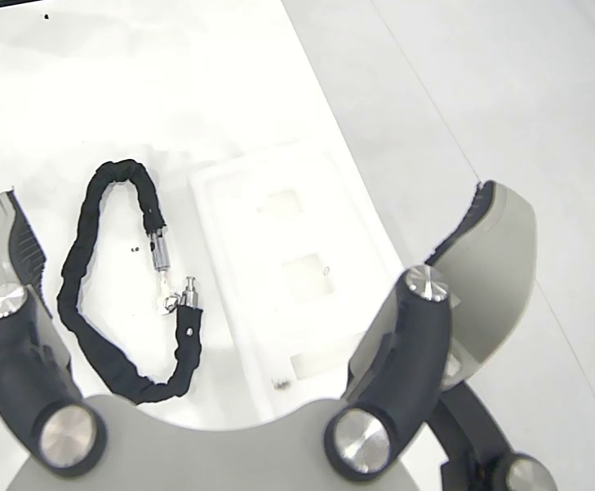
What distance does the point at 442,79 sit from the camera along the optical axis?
140.5 cm

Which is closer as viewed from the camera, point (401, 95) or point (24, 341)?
point (24, 341)

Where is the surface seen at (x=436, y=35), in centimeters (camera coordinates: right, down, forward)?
(54.3, -80.4, 146.7)

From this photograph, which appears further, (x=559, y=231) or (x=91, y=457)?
(x=559, y=231)

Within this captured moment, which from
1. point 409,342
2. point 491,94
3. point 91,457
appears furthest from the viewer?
point 491,94

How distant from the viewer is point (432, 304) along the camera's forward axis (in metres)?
0.088

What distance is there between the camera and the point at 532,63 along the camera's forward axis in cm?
150.6

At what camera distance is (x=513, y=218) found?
0.307 ft

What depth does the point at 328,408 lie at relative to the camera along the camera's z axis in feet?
0.232

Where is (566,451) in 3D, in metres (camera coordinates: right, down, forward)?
(0.662, 0.508, 1.123)

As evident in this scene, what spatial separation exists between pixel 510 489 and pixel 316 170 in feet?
1.435

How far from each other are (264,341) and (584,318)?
1170 mm

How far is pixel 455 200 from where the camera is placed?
127.1 cm

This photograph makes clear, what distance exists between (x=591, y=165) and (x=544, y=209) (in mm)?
286

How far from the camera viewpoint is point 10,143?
1.503ft

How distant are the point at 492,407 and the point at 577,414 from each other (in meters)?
0.237

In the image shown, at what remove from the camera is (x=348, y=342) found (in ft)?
1.477

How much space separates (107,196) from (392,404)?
0.478 meters

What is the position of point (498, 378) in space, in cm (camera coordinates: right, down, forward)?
(50.9, 33.5, 114.3)

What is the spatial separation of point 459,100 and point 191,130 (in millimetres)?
1184

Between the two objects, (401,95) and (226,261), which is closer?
(226,261)

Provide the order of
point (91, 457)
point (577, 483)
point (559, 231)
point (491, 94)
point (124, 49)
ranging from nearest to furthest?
1. point (91, 457)
2. point (124, 49)
3. point (577, 483)
4. point (559, 231)
5. point (491, 94)

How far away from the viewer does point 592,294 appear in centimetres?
126.6
